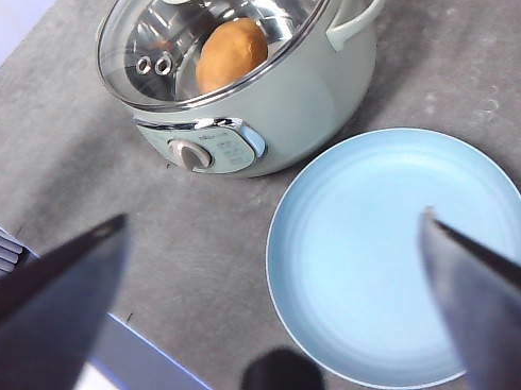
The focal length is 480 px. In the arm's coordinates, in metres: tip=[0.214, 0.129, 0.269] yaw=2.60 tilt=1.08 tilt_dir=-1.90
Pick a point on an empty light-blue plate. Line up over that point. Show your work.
Empty light-blue plate: at (401, 252)
Where the gripper would land: below the picture
Offset right in the picture ~ 0.010 m
Offset up in the picture ~ 0.098 m
Picture right, in the arm's axes = (cos(yaw), sin(yaw)) = (cos(2.60), sin(2.60)) = (-0.857, 0.516)
Picture up, in the arm's axes = (-sin(yaw), cos(yaw)) = (-0.516, -0.857)
Move = offset right * picture right + offset up * picture up = 0.010 * (-0.857, 0.516) + 0.098 * (-0.516, -0.857) = (-0.059, -0.079) m
Target = tip + move = (0.214, 0.129) + (-0.059, -0.079) = (0.155, 0.050) m
Length of the move = sqrt((-0.059)**2 + (-0.079)**2) = 0.099 m
Lined up already (within 0.02 m)? 0.099 >= 0.02, so no
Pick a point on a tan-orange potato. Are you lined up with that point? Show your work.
Tan-orange potato: at (230, 53)
Where the gripper would land: below the picture
Offset right in the picture ~ -0.100 m
Offset up in the picture ~ 0.261 m
Picture right, in the arm's axes = (cos(yaw), sin(yaw)) = (cos(2.60), sin(2.60)) = (-0.857, 0.516)
Picture up, in the arm's axes = (-sin(yaw), cos(yaw)) = (-0.516, -0.857)
Move = offset right * picture right + offset up * picture up = -0.100 * (-0.857, 0.516) + 0.261 * (-0.516, -0.857) = (-0.049, -0.275) m
Target = tip + move = (0.214, 0.129) + (-0.049, -0.275) = (0.165, -0.146) m
Length of the move = sqrt((-0.049)**2 + (-0.275)**2) = 0.279 m
Lined up (within 0.02 m)? 0.279 >= 0.02, so no
